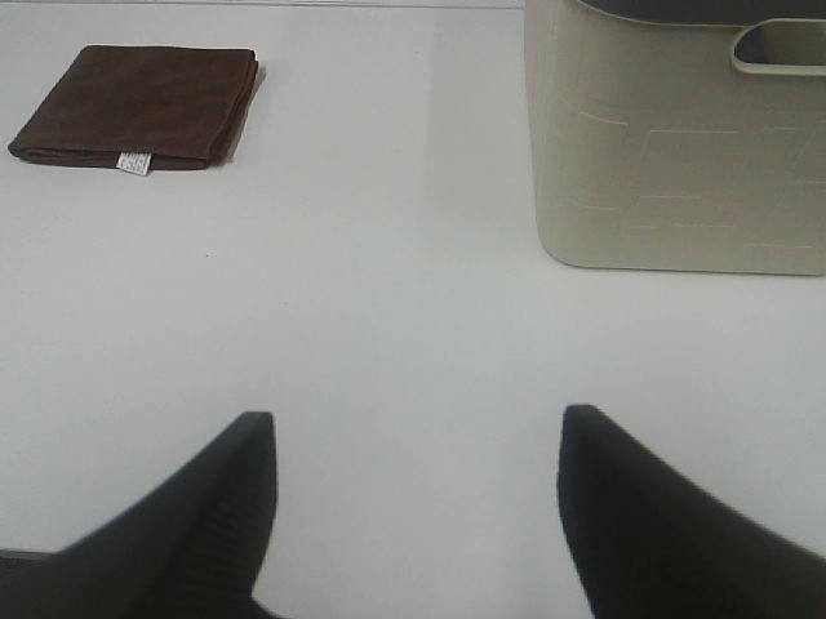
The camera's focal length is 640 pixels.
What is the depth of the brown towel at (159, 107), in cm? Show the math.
Actual span ~ 17.0 cm
Edges: (41, 104), (244, 110)
Apparent span = sqrt((244 - 41)**2 + (110 - 104)**2) = 203 px
Distance from the camera = focal length * actual span / apparent span = 640 * 17.0 / 203 = 53.6 cm
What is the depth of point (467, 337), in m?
0.427
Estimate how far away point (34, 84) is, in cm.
60.9
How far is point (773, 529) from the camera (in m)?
0.347
